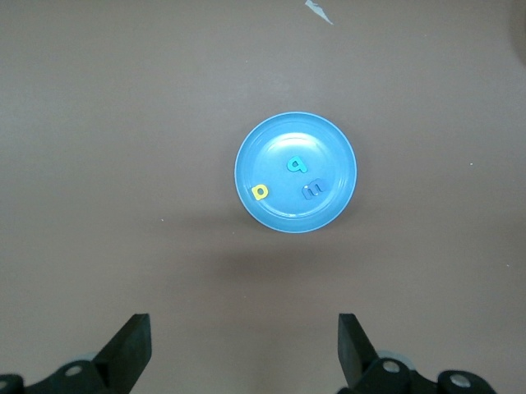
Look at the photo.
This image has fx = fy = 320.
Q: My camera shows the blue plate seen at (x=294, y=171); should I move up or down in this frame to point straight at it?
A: up
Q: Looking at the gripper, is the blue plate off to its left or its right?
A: right
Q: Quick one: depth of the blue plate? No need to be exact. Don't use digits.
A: fifty-four centimetres
